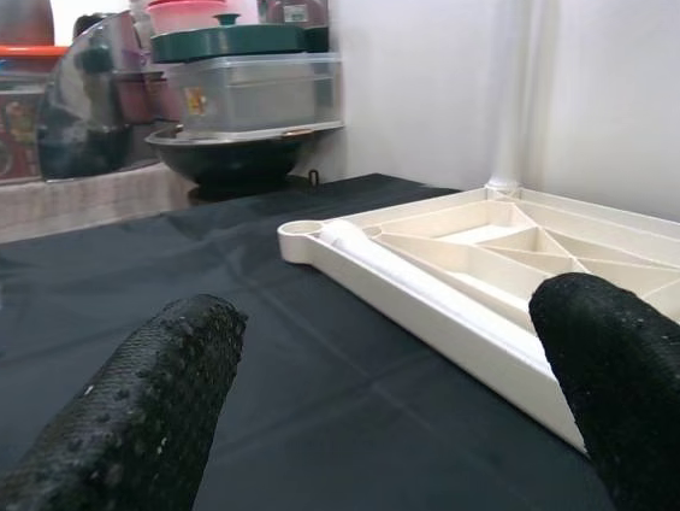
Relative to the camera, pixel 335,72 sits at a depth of one hundred one centimetres.
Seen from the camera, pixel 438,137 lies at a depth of eighty-four centimetres.
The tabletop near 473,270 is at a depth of forty-nine centimetres.
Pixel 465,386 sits thirty-three centimetres from the camera.
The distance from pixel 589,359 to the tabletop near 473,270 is forty-two centimetres.
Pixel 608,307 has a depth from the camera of eight centimetres.
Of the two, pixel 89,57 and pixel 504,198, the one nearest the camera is pixel 504,198.
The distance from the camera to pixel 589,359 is eight centimetres.
